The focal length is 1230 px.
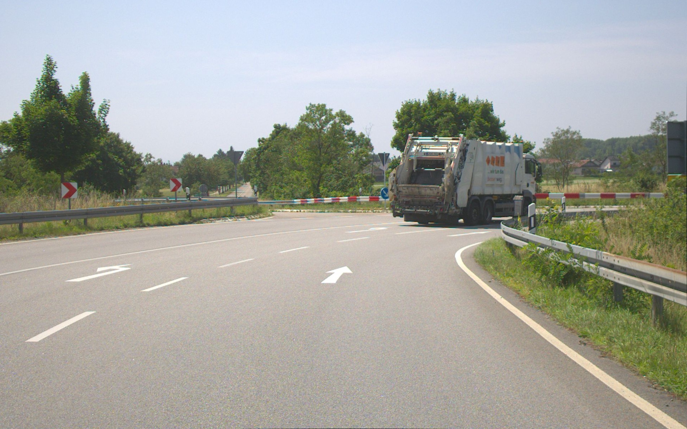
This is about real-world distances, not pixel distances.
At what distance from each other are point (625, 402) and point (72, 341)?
5661 millimetres

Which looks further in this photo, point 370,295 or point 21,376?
point 370,295

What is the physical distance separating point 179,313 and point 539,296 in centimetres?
531

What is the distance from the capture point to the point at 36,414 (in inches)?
322

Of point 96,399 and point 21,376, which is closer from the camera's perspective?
point 96,399

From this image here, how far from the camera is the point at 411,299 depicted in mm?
17038

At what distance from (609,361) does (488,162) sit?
127ft

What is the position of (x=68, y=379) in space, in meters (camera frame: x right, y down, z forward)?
(-2.17, 1.34, 9.76)

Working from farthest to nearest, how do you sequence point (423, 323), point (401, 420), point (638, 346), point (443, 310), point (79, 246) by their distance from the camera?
point (79, 246)
point (443, 310)
point (423, 323)
point (638, 346)
point (401, 420)

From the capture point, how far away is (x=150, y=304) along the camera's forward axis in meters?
15.9

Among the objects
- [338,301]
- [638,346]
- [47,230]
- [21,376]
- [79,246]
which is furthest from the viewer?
[47,230]

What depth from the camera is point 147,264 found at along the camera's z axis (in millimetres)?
24731

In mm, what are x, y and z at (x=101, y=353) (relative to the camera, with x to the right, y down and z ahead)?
(-2197, 1301, 11237)

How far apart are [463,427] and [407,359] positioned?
3.01 meters

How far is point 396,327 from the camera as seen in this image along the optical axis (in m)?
13.7

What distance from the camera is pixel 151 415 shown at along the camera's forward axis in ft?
27.1

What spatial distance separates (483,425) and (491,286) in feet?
37.3

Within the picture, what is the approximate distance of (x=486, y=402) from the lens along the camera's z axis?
8.88 m

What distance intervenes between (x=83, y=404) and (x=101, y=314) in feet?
20.1

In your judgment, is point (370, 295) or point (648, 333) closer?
point (648, 333)

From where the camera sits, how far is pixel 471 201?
1895 inches

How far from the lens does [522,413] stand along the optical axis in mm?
8443

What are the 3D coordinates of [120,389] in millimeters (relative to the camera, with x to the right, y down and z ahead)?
(-1680, 1360, 9332)
